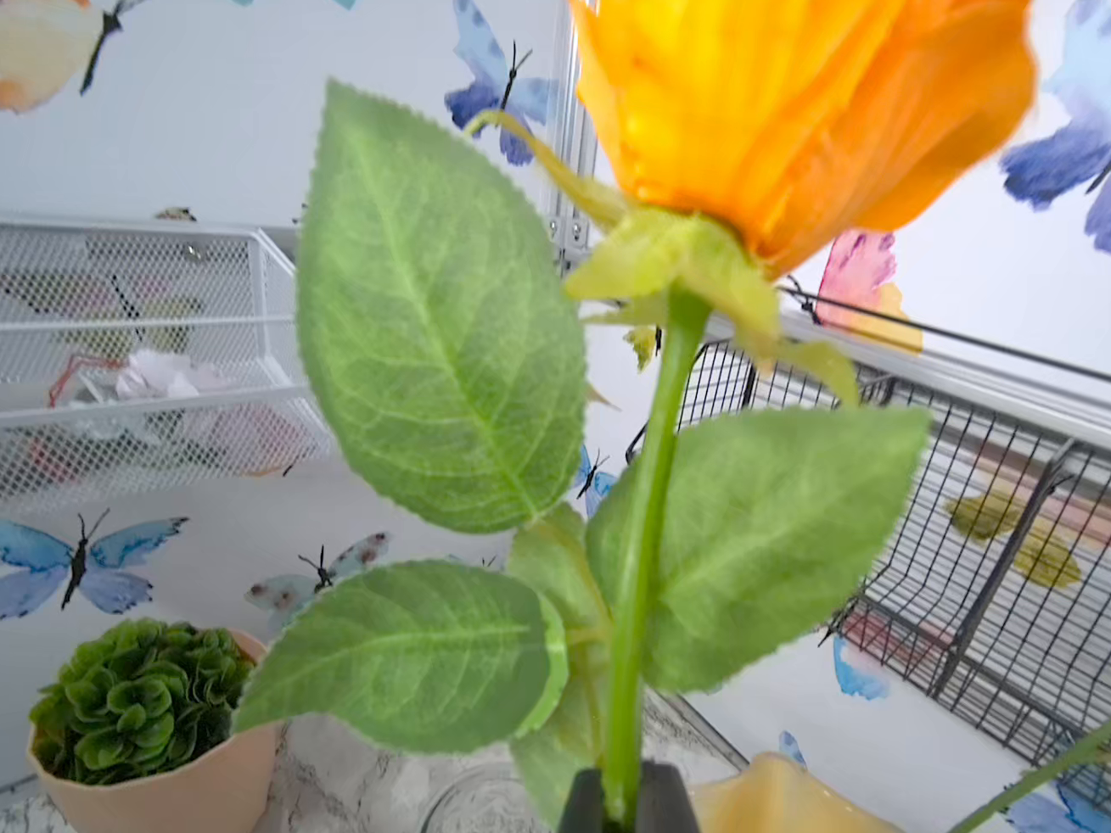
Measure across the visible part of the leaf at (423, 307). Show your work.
Real size ≈ 3.6 cm
Endpoints: (298, 303), (576, 314)
Size in pixels = √((576 − 298)² + (314 − 303)²) = 278 px
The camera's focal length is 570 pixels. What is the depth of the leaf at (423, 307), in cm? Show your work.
Distance from the camera = focal length × real size ÷ size in pixels = 570 × 3.6 ÷ 278 = 7.4 cm
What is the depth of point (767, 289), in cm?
7.5
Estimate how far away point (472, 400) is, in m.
0.08
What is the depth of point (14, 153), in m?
0.37
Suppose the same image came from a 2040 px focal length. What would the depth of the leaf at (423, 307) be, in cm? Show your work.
Distance from the camera = focal length × real size ÷ size in pixels = 2040 × 3.6 ÷ 278 = 26.4 cm
